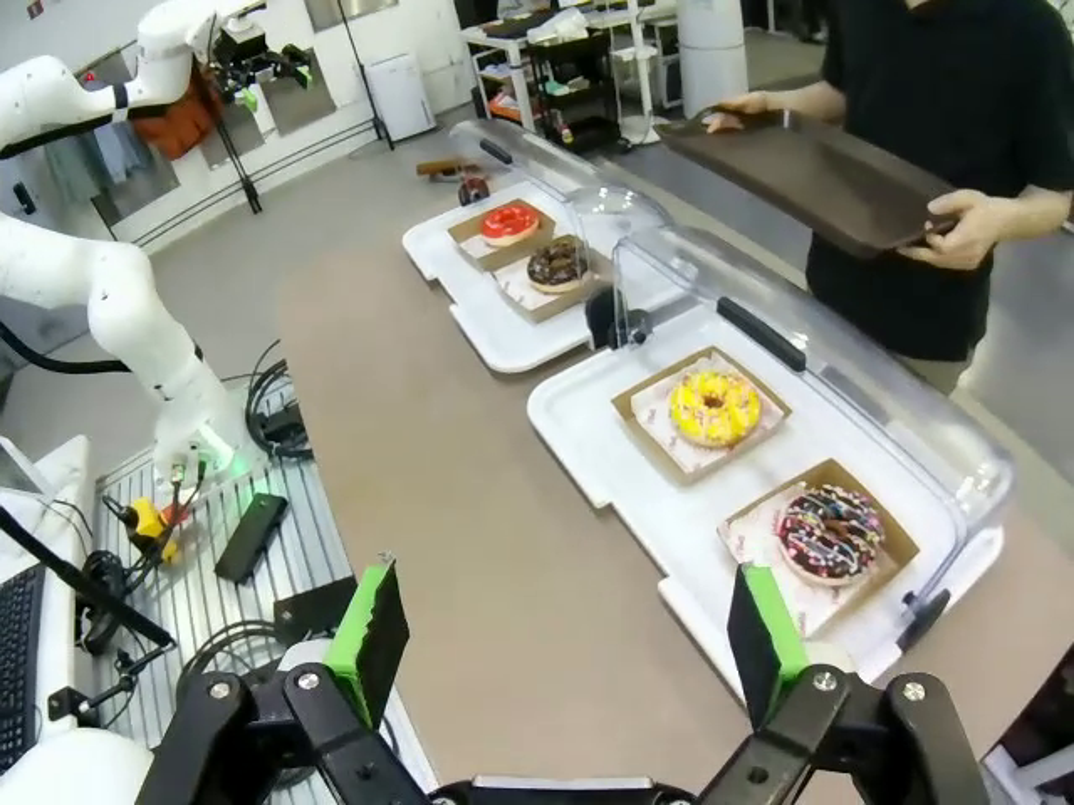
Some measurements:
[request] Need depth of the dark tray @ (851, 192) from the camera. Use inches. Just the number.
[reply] 24.8
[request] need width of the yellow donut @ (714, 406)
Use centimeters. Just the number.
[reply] 9.2
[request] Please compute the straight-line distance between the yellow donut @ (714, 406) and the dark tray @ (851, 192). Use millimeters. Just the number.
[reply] 323
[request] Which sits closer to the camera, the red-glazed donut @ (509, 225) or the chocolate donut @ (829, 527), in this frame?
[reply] chocolate donut
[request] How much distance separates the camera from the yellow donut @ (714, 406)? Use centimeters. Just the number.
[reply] 62.1
